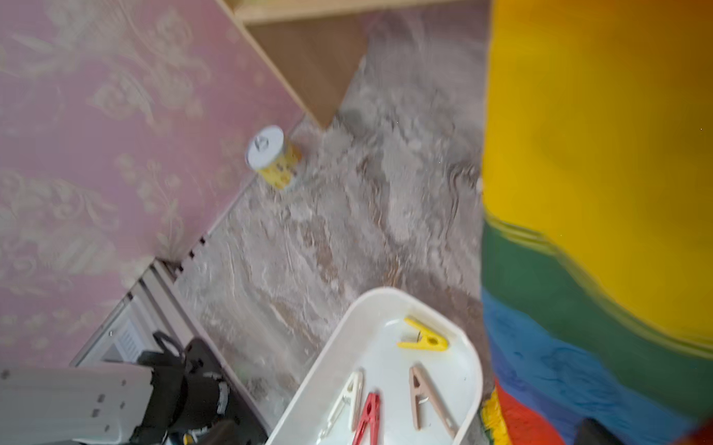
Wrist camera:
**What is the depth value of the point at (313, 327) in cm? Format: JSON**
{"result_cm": 47.7}

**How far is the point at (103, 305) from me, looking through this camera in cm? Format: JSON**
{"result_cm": 68.1}

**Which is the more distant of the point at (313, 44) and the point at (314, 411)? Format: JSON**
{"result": "point at (313, 44)"}

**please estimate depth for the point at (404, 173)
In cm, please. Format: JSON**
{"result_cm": 52.1}

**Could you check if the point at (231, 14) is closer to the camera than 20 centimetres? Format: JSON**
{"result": false}

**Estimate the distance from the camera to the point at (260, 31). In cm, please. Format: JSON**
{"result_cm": 50.3}

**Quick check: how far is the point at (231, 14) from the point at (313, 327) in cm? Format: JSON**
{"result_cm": 39.1}

